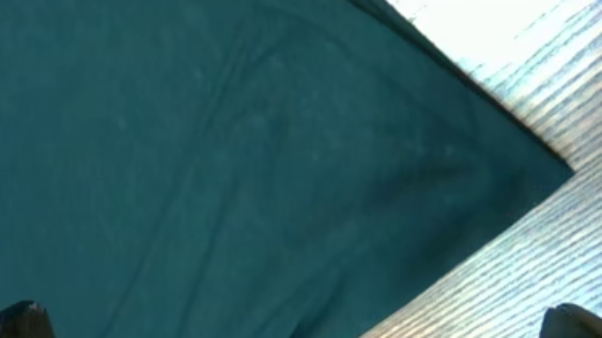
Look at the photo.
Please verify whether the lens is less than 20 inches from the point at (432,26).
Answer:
yes
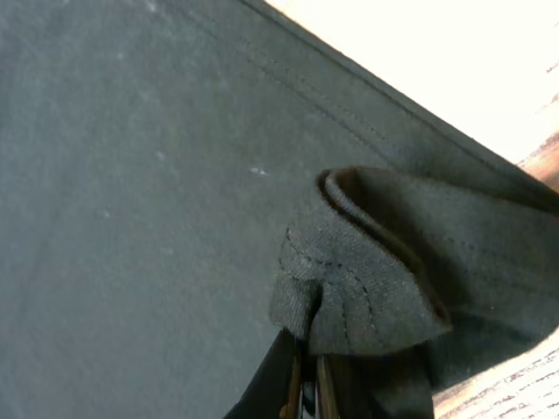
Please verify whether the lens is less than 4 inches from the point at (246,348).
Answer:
no
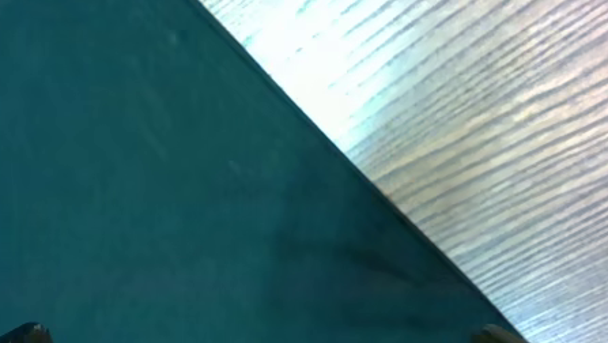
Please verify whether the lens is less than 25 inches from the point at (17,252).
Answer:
yes
